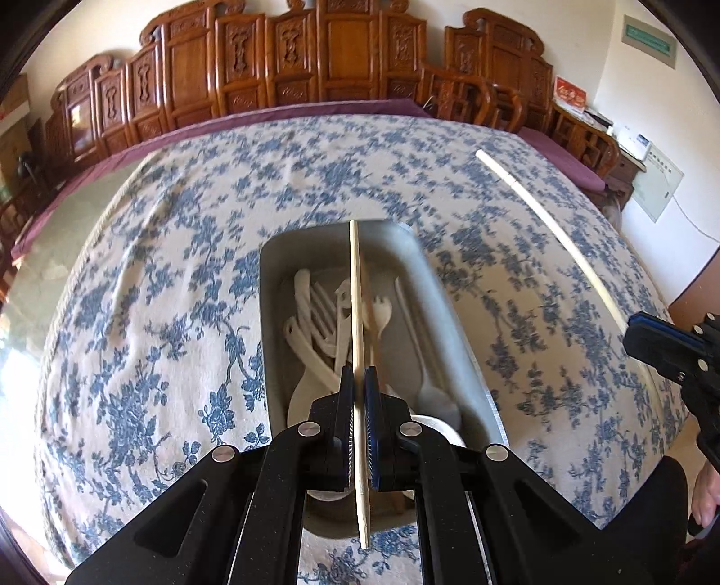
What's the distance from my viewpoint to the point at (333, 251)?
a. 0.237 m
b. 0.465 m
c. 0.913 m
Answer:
a. 0.237 m
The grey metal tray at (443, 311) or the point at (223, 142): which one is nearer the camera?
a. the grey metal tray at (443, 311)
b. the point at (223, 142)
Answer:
a. the grey metal tray at (443, 311)
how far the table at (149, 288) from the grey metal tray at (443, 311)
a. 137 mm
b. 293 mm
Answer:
b. 293 mm
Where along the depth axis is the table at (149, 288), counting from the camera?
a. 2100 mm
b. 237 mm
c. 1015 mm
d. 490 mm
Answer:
b. 237 mm
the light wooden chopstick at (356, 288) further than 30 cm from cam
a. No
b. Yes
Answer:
a. No
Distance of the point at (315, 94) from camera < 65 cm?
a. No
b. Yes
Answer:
a. No
